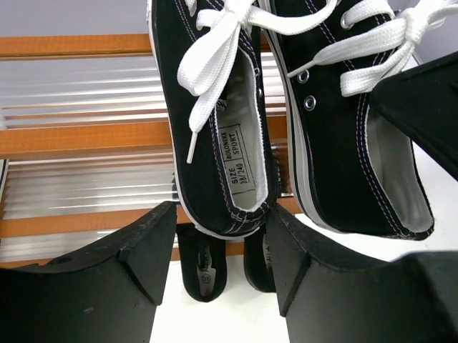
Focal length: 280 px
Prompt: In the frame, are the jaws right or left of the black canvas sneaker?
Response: left

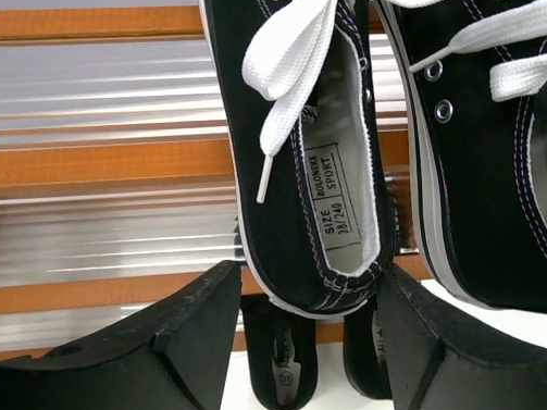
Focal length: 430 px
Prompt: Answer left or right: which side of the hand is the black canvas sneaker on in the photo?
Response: right

